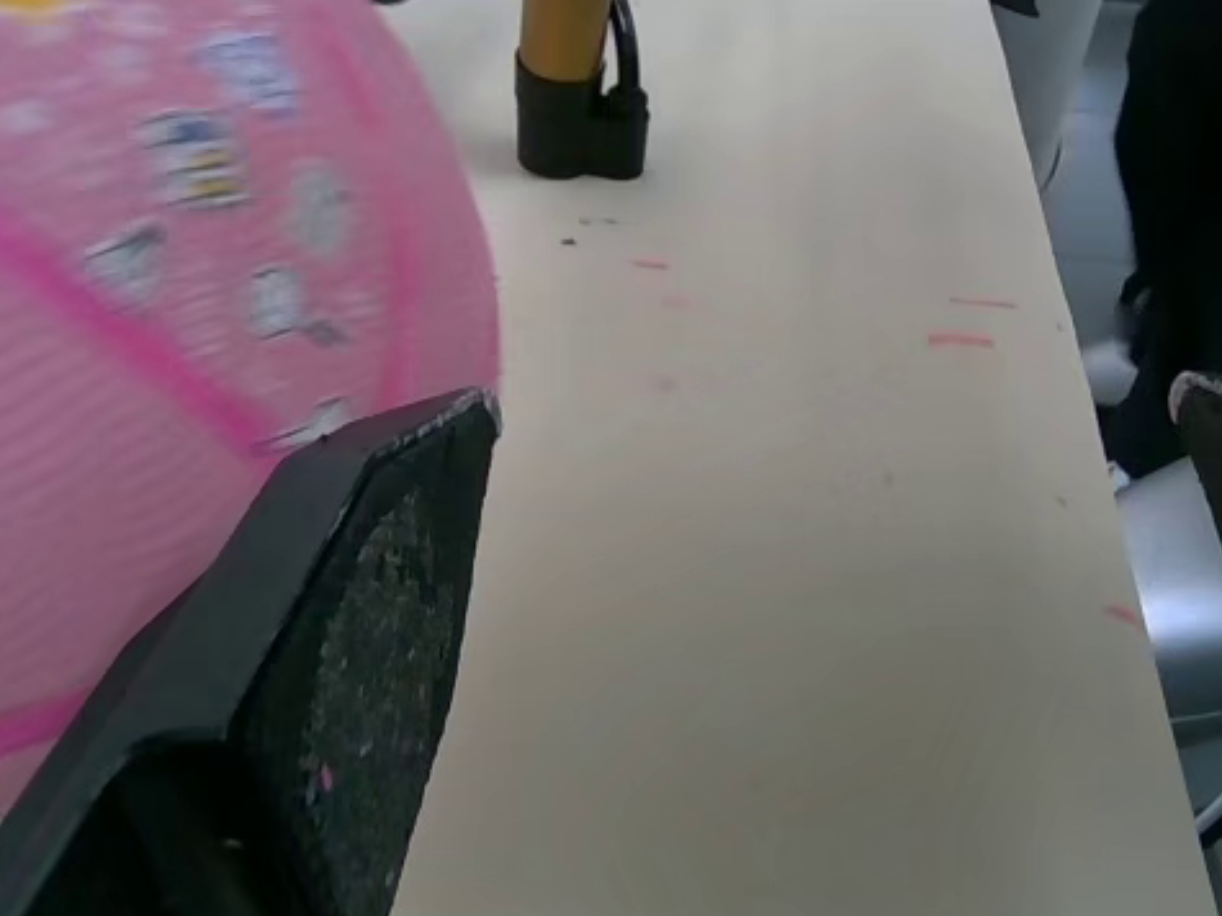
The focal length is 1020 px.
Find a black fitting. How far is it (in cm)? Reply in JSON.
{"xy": [574, 132], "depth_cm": 34.2}
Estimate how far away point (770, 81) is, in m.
0.435
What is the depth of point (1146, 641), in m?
0.235
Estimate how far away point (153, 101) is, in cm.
9.2
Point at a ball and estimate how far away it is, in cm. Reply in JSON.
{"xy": [204, 243], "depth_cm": 9.2}
